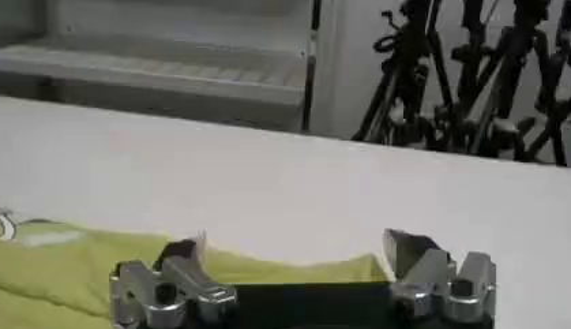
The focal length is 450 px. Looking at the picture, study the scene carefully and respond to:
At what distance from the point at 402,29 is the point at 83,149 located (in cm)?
84.6

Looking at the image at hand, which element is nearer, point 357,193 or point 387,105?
point 357,193

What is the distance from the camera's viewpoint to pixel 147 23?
4.735 ft

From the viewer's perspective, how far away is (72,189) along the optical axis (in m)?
0.464

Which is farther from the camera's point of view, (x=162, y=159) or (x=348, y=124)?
(x=348, y=124)

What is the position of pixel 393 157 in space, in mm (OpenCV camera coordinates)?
(142, -9, 593)

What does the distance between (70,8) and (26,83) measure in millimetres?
298

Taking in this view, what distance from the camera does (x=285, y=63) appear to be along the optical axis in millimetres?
1310

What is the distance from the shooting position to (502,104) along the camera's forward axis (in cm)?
117.3

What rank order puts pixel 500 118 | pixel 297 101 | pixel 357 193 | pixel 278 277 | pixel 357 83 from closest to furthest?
pixel 278 277
pixel 357 193
pixel 297 101
pixel 500 118
pixel 357 83

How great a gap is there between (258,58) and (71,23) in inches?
25.84

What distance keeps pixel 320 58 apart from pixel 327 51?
0.110 feet

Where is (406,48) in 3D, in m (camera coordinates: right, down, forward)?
(0.290, -0.276, 1.065)

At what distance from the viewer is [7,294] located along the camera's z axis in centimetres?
32.2

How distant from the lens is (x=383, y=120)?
3.729 ft

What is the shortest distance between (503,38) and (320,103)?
57.6 centimetres

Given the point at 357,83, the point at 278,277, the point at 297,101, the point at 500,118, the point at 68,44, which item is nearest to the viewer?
the point at 278,277

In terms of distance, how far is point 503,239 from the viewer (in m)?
0.435

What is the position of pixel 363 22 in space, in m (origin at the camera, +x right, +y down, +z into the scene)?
(0.257, -0.469, 1.476)

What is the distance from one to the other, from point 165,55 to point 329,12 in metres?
0.509

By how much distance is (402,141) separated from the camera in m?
1.095

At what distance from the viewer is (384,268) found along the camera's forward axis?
380 mm

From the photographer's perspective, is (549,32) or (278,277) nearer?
(278,277)
